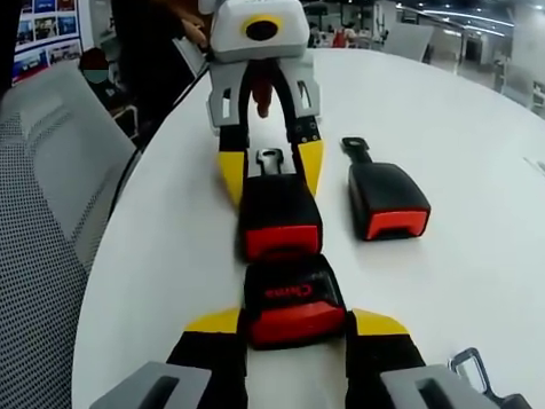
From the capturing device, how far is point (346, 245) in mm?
163

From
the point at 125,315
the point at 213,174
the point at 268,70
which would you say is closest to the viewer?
the point at 125,315

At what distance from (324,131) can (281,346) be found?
27.3 cm

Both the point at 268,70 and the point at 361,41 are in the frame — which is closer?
the point at 268,70

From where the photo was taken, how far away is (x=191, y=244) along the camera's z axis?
18.2 centimetres

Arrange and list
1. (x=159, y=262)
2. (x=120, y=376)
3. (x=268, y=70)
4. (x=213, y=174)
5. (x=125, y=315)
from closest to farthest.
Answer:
(x=120, y=376), (x=125, y=315), (x=159, y=262), (x=268, y=70), (x=213, y=174)

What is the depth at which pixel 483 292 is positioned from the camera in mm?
109

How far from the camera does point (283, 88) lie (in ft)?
0.636

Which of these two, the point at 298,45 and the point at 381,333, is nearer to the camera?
the point at 381,333

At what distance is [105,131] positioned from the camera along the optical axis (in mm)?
279

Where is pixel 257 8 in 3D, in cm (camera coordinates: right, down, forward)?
(-1.3, -13.1, 12.3)

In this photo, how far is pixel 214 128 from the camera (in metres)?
0.190

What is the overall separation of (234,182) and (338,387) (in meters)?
0.160

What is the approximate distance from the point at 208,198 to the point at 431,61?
19.547ft

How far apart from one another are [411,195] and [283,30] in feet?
0.485

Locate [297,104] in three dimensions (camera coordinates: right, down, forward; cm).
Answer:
(1.9, -8.2, 18.8)

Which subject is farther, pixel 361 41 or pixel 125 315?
pixel 361 41

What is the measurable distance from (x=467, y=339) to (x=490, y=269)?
0.064m

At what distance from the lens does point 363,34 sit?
4.493 meters

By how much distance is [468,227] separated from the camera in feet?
0.506

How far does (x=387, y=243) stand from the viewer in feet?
0.520

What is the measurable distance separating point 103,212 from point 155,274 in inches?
6.23

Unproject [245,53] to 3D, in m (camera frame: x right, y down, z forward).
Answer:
(-0.022, -0.117, 0.161)
